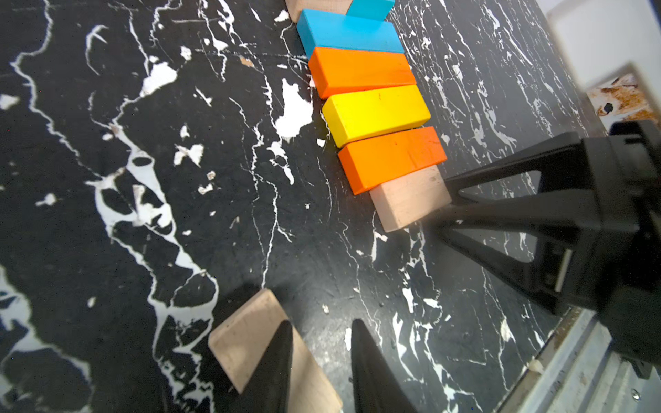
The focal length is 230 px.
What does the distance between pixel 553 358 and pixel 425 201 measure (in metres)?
0.18

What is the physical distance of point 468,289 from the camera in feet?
0.58

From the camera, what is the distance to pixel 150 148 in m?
0.11

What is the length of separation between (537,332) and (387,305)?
16.0 cm

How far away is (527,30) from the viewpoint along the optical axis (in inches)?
16.13

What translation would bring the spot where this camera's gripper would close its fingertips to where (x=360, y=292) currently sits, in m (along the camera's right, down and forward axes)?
(0.022, 0.000, 0.041)

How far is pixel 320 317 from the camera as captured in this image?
12.3 centimetres

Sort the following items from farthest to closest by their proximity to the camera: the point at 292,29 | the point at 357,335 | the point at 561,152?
the point at 292,29 > the point at 561,152 > the point at 357,335

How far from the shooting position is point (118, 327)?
0.09 metres

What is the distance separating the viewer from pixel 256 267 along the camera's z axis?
11.6cm

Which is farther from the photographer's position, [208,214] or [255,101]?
[255,101]

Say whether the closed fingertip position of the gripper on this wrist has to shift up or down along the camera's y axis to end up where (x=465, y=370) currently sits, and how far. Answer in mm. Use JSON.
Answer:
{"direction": "down", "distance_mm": 56}

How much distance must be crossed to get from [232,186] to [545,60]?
56.7 centimetres

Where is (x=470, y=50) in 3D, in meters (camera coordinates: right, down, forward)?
(0.182, -0.174, 0.287)

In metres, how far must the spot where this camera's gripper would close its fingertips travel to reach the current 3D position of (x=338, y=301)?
0.04

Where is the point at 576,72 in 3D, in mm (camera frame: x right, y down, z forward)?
(513, -243, 467)

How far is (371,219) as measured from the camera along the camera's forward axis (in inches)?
6.10

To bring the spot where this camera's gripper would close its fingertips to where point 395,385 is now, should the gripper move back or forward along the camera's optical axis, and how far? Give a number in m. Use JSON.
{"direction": "back", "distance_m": 0.031}

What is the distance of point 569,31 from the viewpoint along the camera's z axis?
0.47 metres

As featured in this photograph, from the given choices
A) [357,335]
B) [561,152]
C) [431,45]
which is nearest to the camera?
[357,335]

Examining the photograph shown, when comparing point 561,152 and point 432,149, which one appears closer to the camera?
point 561,152

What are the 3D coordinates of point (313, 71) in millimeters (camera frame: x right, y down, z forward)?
(-7, -85, 163)

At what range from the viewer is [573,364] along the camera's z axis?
0.667 ft

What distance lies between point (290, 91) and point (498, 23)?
40.1cm

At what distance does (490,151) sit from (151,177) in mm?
291

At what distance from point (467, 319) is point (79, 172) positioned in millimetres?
236

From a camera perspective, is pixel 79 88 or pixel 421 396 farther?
pixel 421 396
